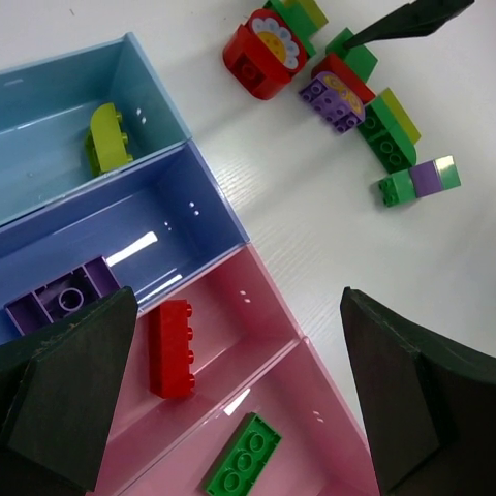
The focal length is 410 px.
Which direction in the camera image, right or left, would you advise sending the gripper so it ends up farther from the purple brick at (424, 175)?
left

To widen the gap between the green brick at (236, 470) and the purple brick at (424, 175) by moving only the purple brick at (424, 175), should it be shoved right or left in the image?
right

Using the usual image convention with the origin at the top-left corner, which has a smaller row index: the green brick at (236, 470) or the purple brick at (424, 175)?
the purple brick

